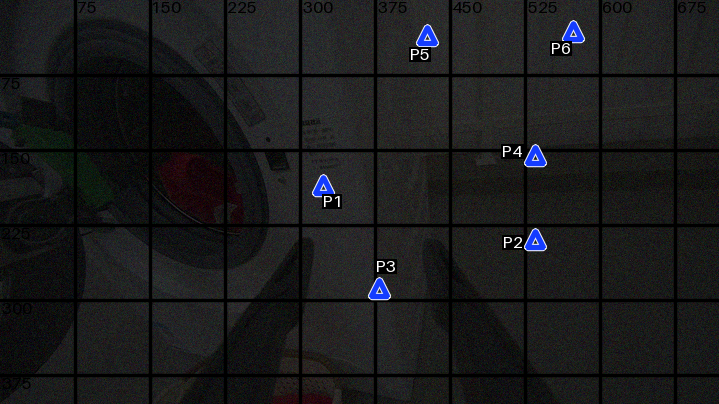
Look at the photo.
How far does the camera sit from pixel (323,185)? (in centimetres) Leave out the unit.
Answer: 25.6
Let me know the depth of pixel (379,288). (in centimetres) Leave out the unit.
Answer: 30.7
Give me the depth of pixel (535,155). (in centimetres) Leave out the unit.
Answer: 98.6
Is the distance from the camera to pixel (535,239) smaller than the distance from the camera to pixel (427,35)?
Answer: yes
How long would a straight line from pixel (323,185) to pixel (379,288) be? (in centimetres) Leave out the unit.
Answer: 13.6
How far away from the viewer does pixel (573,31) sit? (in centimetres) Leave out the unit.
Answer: 80.2
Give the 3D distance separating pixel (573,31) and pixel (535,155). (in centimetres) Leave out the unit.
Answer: 40.0
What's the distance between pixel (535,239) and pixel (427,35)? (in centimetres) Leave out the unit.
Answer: 72.4
